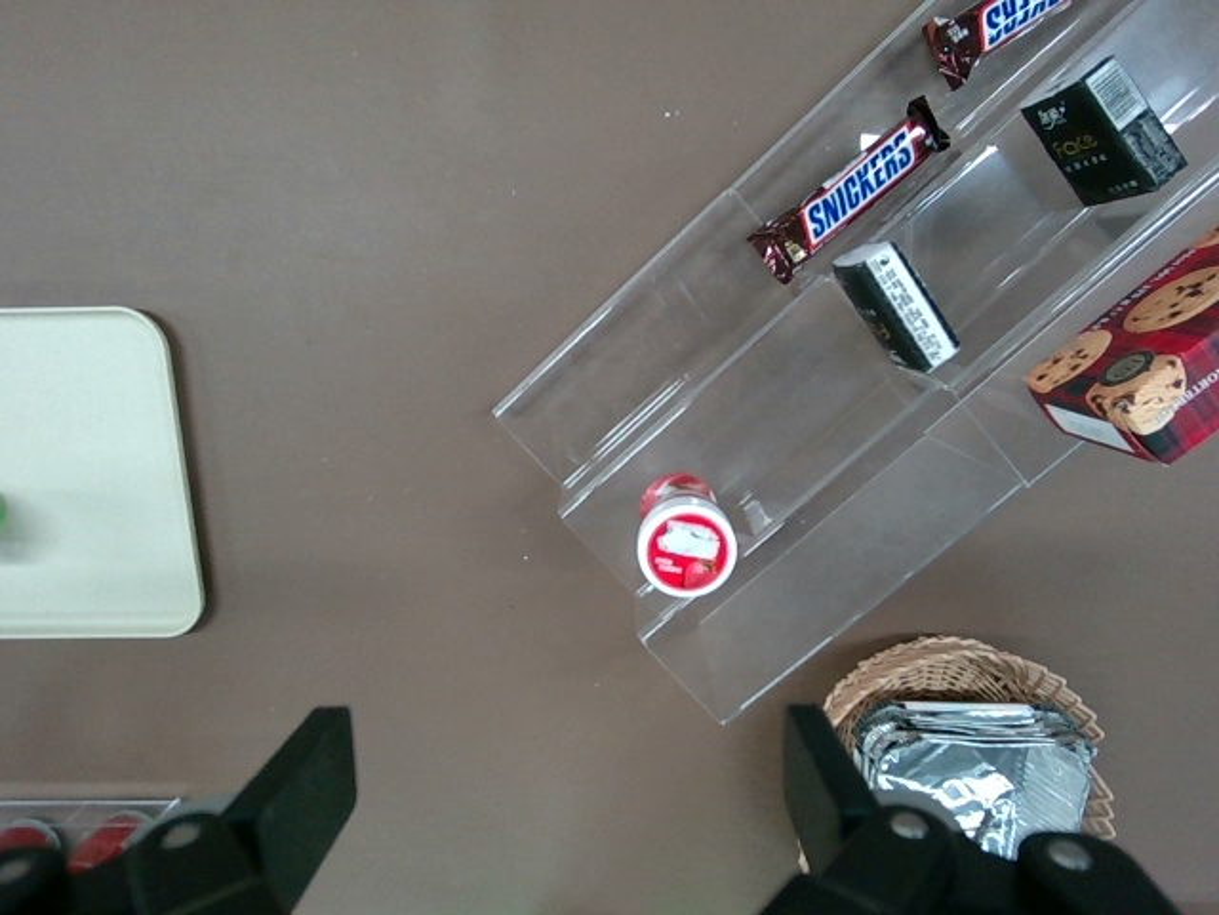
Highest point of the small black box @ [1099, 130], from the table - 14.5 cm
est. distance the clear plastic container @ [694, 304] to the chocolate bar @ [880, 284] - 17.0 cm
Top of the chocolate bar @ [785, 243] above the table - 5.3 cm
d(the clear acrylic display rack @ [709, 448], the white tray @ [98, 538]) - 49.8 cm
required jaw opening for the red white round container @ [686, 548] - 5.2 cm
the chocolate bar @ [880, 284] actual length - 7.9 cm
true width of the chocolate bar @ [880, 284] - 4.0 cm
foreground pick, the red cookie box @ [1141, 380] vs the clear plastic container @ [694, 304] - The red cookie box
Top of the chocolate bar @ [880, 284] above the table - 14.5 cm
